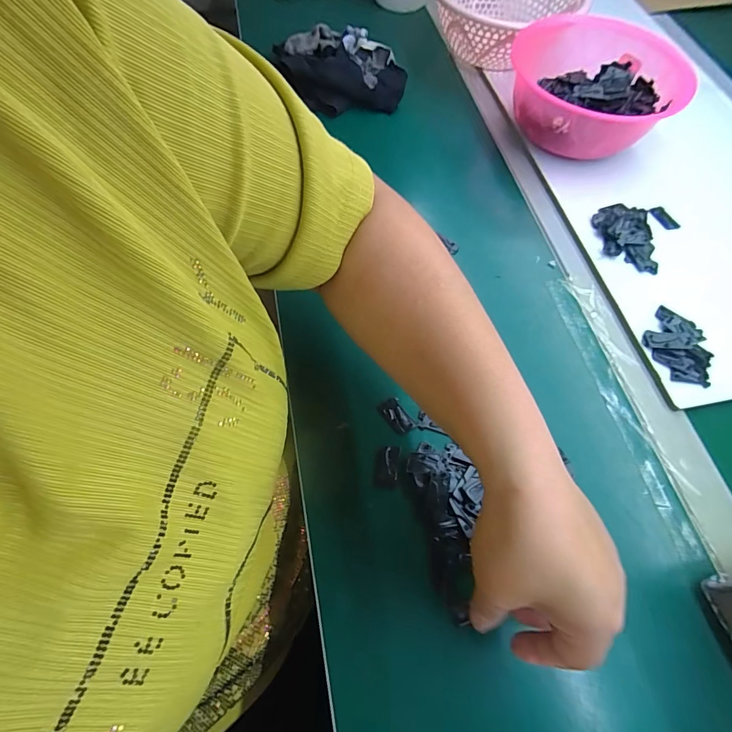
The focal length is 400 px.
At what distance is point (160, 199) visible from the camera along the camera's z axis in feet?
0.543

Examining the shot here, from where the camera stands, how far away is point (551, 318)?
40.2cm

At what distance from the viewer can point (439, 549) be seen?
30.3 cm

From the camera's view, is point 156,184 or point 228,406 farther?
point 228,406

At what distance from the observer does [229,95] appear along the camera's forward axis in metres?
0.177

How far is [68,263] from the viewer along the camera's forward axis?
0.480 feet

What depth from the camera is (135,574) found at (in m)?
0.170

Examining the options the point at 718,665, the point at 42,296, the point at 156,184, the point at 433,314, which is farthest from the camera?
the point at 718,665

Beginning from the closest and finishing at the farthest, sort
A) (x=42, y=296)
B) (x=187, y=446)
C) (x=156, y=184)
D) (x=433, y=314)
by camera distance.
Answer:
(x=42, y=296) → (x=156, y=184) → (x=187, y=446) → (x=433, y=314)

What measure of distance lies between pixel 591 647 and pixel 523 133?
1.704 feet

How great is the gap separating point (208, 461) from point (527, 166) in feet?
1.601

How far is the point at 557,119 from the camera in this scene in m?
0.440

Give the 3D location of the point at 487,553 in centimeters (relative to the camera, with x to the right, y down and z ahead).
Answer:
(6.5, 10.1, 21.4)

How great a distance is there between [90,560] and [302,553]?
0.217 metres

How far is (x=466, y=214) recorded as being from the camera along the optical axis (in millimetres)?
474

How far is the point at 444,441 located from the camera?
343 mm

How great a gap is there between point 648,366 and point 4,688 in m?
0.477

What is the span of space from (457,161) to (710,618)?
0.497m

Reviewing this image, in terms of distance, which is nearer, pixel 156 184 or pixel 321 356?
pixel 156 184

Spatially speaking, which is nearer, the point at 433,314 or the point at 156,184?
the point at 156,184

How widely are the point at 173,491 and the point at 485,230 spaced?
41.4 cm

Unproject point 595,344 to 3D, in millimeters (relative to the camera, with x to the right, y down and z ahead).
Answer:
(220, -20, 395)

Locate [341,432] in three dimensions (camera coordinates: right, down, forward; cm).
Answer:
(-2.2, 5.8, 34.3)
